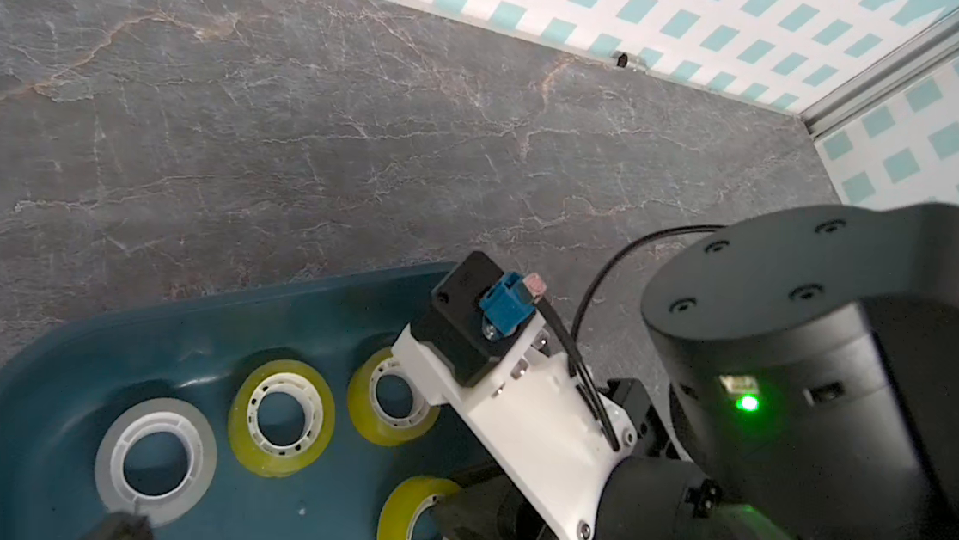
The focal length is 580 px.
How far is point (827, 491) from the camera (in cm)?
12.0
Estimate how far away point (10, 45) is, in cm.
30.7
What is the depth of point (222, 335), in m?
0.258
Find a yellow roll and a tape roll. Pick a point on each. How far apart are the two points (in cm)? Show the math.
Yellow roll: pixel (381, 428), depth ≈ 29.2 cm
Tape roll: pixel (284, 375), depth ≈ 27.9 cm
Offset across the image ≈ 5.4 cm
Depth offset = 29.2 - 27.9 = 1.3 cm
Distance = sqrt(offset across the image^2 + depth offset^2) = sqrt(5.4^2 + 1.3^2) = 5.6 cm
